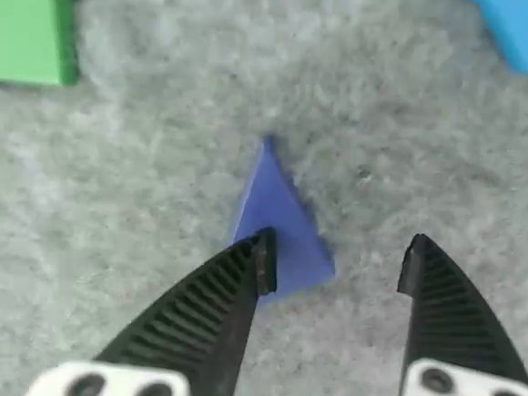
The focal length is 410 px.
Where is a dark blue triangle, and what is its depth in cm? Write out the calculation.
Pixel: (278, 218)
Endpoints: (232, 238), (303, 204)
Apparent size = sqrt((303 - 232)^2 + (238 - 204)^2) = 79 px
Real size ≈ 2.5 cm
Depth = focal length * real size / apparent size = 410 * 2.5 / 79 = 13.0 cm
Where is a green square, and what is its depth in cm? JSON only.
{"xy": [35, 20], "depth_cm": 9.8}
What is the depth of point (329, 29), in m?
0.106
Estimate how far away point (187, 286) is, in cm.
10.0
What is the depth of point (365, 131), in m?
0.117
